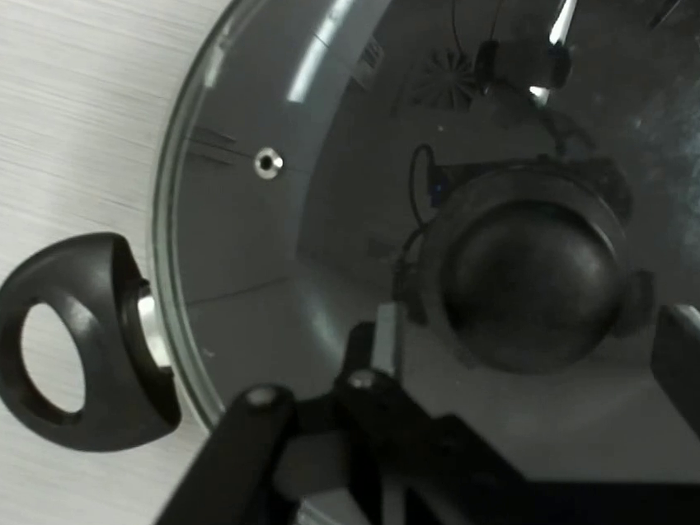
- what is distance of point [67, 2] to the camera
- Roughly 33 cm from the viewpoint.
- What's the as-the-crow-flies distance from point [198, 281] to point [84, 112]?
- It's about 17 cm.
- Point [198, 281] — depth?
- About 22 cm.
